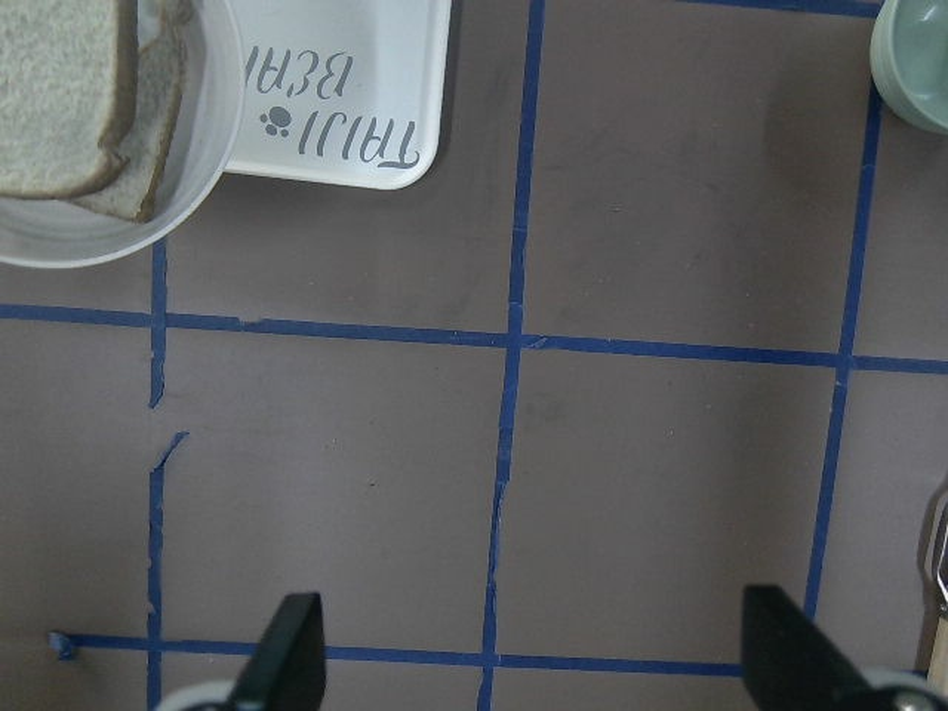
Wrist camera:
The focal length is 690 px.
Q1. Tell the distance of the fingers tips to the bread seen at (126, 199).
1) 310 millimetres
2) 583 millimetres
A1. 1

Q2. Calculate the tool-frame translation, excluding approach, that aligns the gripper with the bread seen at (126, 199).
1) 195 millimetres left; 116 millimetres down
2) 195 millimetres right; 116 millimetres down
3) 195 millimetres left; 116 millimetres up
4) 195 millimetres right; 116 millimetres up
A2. 3

